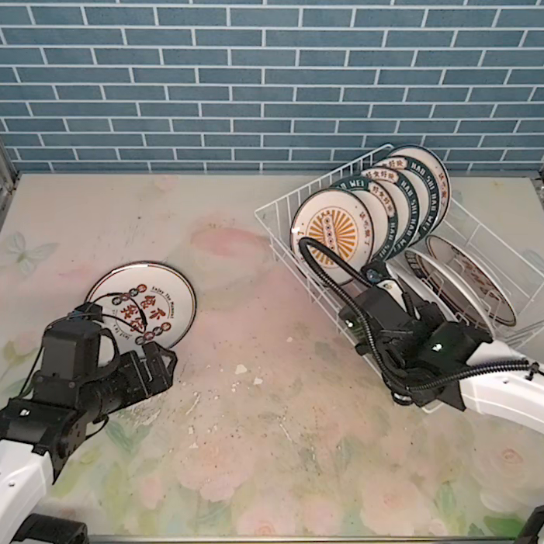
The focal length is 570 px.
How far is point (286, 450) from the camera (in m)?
0.87
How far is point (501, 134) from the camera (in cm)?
119.2
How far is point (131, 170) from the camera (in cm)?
126.7
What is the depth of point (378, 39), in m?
1.02
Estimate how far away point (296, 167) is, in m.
1.27
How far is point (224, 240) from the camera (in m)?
1.13
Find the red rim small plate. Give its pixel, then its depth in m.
(441, 174), 1.029 m
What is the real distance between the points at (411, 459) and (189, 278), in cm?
48.1
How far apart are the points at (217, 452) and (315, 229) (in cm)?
42.5
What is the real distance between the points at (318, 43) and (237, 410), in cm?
64.8
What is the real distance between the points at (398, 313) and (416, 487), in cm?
34.3
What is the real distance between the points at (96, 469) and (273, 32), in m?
0.77
